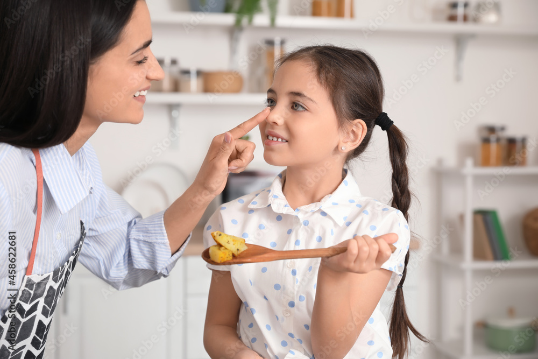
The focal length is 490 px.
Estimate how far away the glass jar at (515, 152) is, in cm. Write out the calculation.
Edge pixels: (514, 136), (514, 165)
Real size ≈ 13.6 cm
Size in pixels = 165 - 136 = 29 px
Depth = focal length * real size / size in pixels = 490 * 13.6 / 29 = 229.8 cm
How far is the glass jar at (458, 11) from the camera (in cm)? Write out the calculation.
Edge pixels: (447, 15), (468, 15)
Real size ≈ 10.0 cm
Size in pixels = 468 - 447 = 21 px
Depth = focal length * real size / size in pixels = 490 * 10.0 / 21 = 233.3 cm
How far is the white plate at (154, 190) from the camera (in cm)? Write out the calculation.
Edge pixels: (135, 209), (177, 167)
Real size ≈ 26.9 cm
Size in pixels = sqrt((177 - 135)^2 + (209 - 167)^2) = 59 px
Depth = focal length * real size / size in pixels = 490 * 26.9 / 59 = 223.4 cm
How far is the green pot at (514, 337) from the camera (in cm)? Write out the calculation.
Edge pixels: (484, 330), (537, 330)
Real size ≈ 24.6 cm
Size in pixels = 537 - 484 = 53 px
Depth = focal length * real size / size in pixels = 490 * 24.6 / 53 = 227.4 cm
